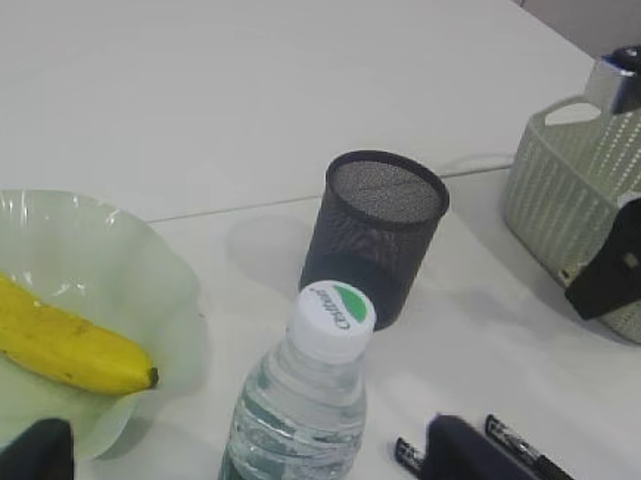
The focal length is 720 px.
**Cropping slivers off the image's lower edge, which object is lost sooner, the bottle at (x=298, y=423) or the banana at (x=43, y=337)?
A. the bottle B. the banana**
A. the bottle

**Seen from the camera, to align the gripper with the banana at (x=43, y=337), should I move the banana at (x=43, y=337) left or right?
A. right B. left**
A. right

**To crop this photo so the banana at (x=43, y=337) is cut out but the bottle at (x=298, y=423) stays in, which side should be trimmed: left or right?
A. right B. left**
B. left

